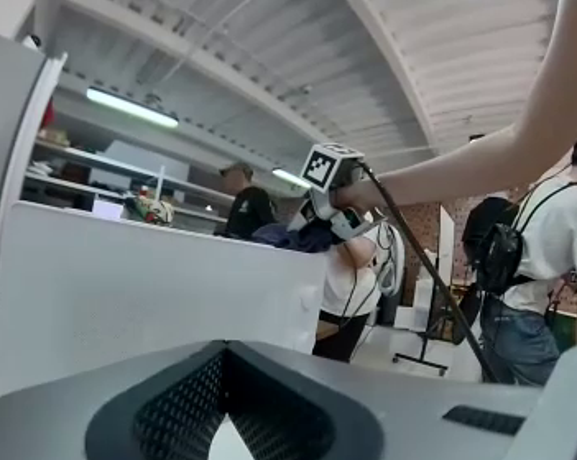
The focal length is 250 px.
The distance between the lens and the spot at 109,89 is 2.57 m.
Of the two, the spot at 25,212 and the spot at 291,119, the one nearest the camera is the spot at 25,212.
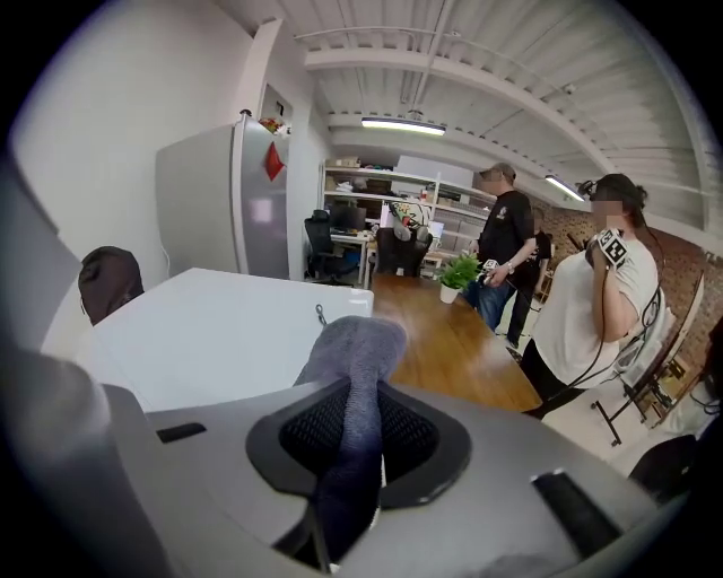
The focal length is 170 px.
The distance between the lens and the spot at 215,238 is 0.59 m.
Of the two, the spot at 331,132 and the spot at 374,250, the one nearest the camera is the spot at 374,250.
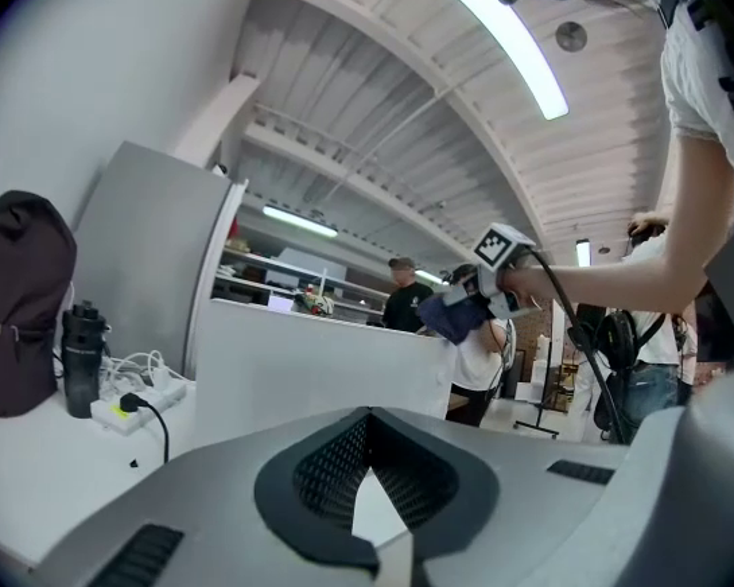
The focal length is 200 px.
The distance between the lens and the spot at 381,265 is 4.71 m.
Of the two, the spot at 201,436 and the spot at 395,247, the one nearest the camera is the spot at 201,436.
